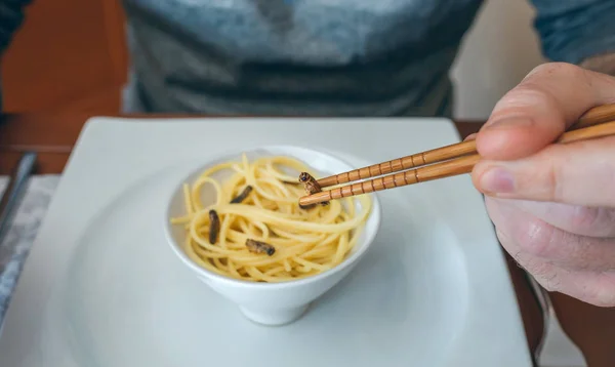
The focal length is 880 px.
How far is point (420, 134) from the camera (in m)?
0.619
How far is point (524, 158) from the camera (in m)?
0.372
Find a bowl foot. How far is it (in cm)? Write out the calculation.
Pixel: (274, 315)
Opposite edges: (245, 316), (304, 313)
Size in the image = √((304 − 245)² + (316 − 313)²) = 59 px
True size ≈ 3.2 cm
Depth = focal length × true size ÷ size in the image = 880 × 3.2 ÷ 59 = 47.7 cm
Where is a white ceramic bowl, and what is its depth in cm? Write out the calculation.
Pixel: (273, 293)
Opposite edges: (180, 258), (375, 234)
Size in the image = √((375 − 180)² + (258 − 234)²) = 196 px
True size ≈ 10.0 cm
Depth = focal length × true size ÷ size in the image = 880 × 10.0 ÷ 196 = 44.9 cm
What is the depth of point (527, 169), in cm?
37.1
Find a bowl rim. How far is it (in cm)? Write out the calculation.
Pixel: (265, 284)
Opposite edges: (163, 218), (378, 231)
Size in the image = √((378 − 163)² + (231 − 218)²) = 215 px
True size ≈ 11.2 cm
Depth = focal length × true size ÷ size in the image = 880 × 11.2 ÷ 215 = 45.8 cm
